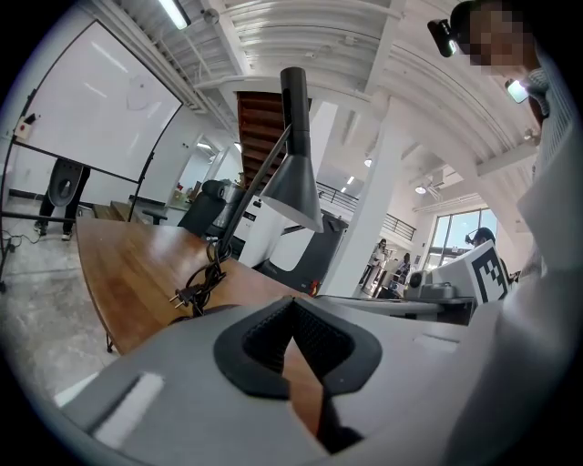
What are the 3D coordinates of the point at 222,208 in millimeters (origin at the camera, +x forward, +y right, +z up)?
(1027, -548, 171)

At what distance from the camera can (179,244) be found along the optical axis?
0.54 meters

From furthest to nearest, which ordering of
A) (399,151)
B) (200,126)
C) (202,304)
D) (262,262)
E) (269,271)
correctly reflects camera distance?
(200,126)
(262,262)
(269,271)
(399,151)
(202,304)

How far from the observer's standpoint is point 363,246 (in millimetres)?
1007

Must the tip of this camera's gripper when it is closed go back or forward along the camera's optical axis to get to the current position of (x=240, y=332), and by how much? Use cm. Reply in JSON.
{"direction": "back", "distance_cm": 4.0}

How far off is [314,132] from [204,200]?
154.9 centimetres

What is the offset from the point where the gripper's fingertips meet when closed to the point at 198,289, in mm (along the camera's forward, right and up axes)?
(69, -152, -39)

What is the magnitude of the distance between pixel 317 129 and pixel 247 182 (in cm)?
237.0

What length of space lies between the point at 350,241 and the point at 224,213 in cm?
213.4

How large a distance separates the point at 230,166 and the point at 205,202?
3.17 metres

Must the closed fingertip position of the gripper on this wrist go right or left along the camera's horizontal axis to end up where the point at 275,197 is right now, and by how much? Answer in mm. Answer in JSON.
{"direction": "left", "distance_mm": 34}

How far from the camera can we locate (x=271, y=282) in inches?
25.56

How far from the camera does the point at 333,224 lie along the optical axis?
1.49 metres

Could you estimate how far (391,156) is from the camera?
101.9 centimetres

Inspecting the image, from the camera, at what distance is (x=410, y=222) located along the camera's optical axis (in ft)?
21.55

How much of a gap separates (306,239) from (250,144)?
7.662 ft

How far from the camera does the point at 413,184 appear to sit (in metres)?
5.81

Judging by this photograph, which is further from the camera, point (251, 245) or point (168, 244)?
point (251, 245)

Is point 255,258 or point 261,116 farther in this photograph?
point 261,116

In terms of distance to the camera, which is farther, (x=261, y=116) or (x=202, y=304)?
(x=261, y=116)

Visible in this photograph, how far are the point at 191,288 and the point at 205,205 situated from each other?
3.759ft

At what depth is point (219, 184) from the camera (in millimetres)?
1098

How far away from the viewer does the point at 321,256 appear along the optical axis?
4.851 feet

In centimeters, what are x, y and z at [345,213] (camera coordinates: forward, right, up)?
(573.2, 236.9, 73.5)

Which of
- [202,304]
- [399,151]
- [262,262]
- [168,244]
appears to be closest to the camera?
[202,304]

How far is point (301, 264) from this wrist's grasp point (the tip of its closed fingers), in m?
1.42

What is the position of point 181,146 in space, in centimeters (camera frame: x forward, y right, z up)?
(239.3, -254.7, 196.4)
